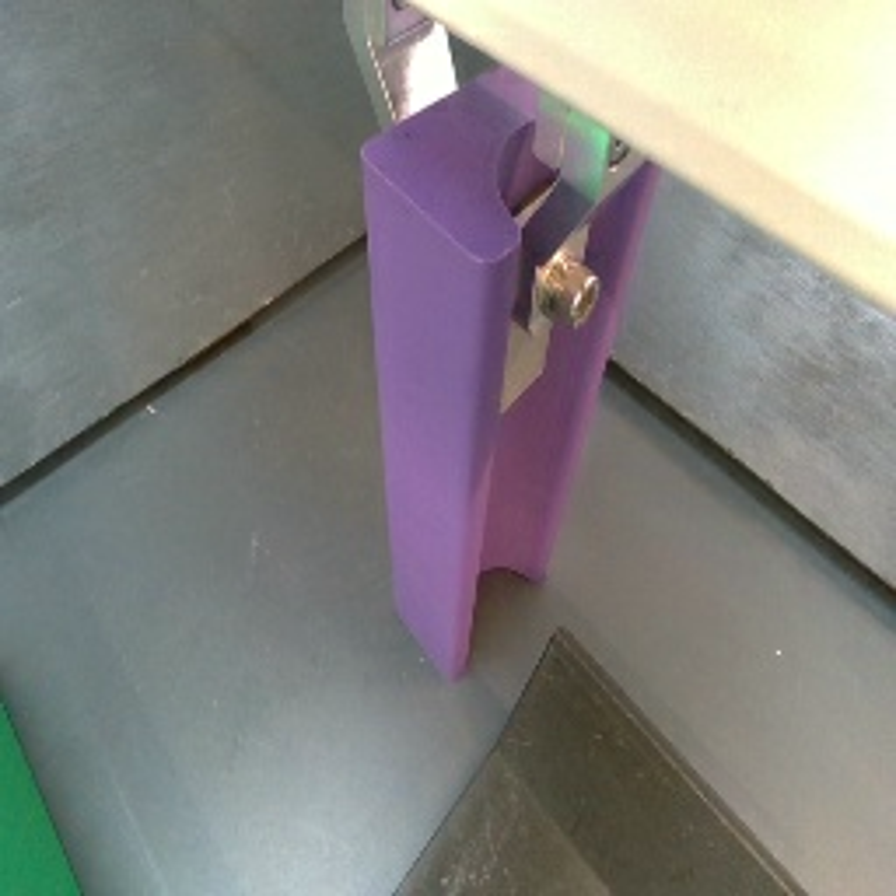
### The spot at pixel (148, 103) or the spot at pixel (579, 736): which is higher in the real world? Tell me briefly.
The one that's higher is the spot at pixel (148, 103).

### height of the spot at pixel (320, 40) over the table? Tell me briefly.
The spot at pixel (320, 40) is 7.2cm above the table.

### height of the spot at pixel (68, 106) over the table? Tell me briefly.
The spot at pixel (68, 106) is 8.2cm above the table.

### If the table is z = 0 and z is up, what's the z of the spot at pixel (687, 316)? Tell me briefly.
Relative to the table, the height of the spot at pixel (687, 316) is 3.2cm.

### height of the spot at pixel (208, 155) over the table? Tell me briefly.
The spot at pixel (208, 155) is 5.6cm above the table.

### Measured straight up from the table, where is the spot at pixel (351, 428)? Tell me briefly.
Relative to the table, the height of the spot at pixel (351, 428) is 0.0cm.

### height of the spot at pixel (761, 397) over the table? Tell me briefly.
The spot at pixel (761, 397) is 2.7cm above the table.

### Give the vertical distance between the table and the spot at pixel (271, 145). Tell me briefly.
Relative to the table, the height of the spot at pixel (271, 145) is 5.0cm.

